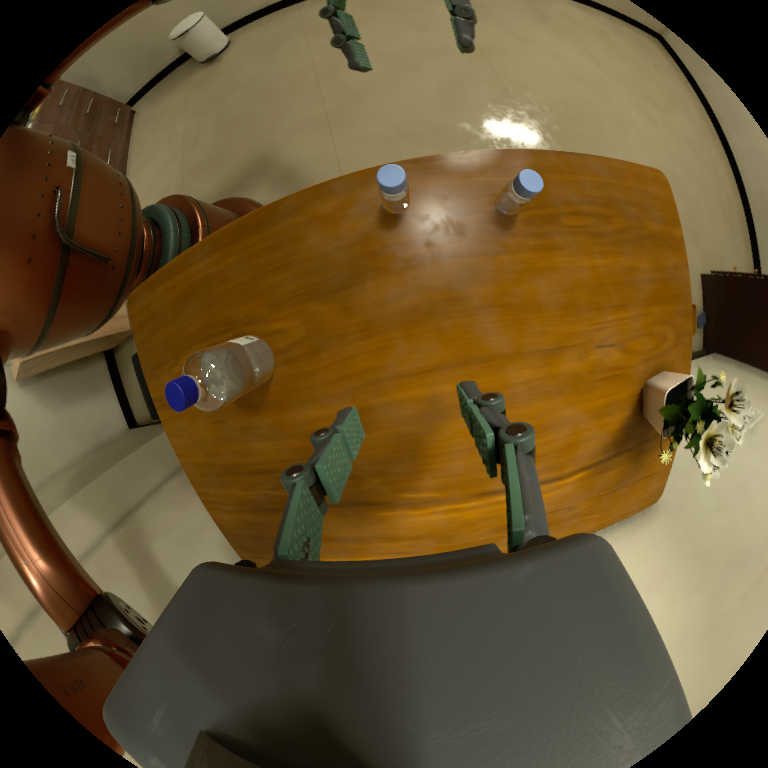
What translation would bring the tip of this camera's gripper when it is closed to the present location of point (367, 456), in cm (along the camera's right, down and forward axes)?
(-3.6, 6.8, 17.2)

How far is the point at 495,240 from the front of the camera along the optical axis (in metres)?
0.248

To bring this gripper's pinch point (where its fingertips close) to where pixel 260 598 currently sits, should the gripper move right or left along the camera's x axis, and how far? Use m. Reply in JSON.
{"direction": "left", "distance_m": 0.038}

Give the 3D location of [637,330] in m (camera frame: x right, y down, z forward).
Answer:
(0.336, -0.071, 0.249)

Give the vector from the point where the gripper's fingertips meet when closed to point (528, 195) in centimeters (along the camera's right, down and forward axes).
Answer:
(11.2, -19.0, 1.0)

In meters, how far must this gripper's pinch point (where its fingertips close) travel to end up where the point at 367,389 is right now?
0.150

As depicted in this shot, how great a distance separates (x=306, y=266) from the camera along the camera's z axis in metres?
0.277

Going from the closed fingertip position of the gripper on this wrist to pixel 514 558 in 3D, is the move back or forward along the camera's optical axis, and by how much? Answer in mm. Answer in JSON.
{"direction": "back", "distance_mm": 132}

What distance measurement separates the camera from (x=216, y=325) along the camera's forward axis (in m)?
0.309

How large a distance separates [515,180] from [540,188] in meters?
0.023

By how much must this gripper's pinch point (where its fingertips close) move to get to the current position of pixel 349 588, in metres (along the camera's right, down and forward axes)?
(-0.021, 0.011, -0.130)

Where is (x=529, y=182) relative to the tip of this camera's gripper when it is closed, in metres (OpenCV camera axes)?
(0.109, -0.196, -0.001)

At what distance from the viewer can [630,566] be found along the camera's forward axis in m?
0.256

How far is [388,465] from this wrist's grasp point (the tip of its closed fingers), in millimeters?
191

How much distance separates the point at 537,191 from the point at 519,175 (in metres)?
0.021

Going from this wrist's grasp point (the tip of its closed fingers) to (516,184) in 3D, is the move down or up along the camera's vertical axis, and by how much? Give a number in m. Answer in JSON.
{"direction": "up", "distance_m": 0.199}

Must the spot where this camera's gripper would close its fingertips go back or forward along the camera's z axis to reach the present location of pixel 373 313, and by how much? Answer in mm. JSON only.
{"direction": "forward", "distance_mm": 118}

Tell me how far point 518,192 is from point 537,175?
1.01 inches

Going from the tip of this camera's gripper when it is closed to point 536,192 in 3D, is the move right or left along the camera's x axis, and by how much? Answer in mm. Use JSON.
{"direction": "right", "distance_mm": 115}

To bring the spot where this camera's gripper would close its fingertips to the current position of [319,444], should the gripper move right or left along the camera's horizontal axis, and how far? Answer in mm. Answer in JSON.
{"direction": "left", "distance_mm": 51}
